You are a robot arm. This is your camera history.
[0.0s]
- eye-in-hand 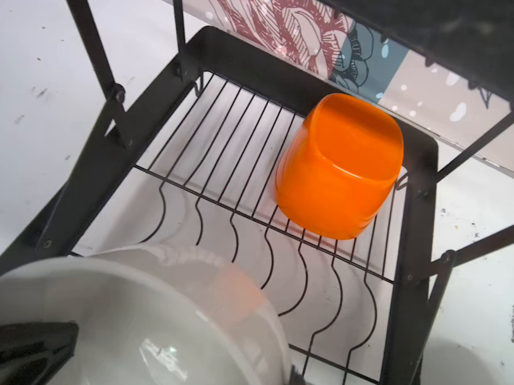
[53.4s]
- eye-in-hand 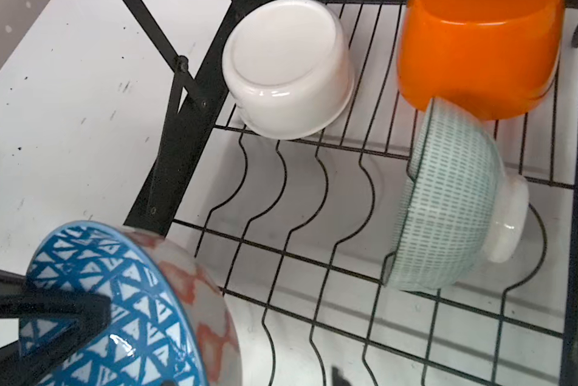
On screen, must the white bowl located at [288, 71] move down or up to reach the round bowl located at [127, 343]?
down

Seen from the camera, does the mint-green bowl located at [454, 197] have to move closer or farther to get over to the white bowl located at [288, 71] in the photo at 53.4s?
farther

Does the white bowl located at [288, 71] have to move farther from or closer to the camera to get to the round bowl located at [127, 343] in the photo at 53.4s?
closer

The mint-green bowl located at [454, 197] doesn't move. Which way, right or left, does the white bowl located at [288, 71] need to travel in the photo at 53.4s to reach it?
right

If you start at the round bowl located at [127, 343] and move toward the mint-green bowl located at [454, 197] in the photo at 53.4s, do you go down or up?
up

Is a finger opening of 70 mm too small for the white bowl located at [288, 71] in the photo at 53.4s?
Yes

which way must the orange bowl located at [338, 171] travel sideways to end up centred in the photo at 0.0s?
left

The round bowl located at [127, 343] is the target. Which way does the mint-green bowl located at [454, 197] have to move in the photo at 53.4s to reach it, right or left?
left

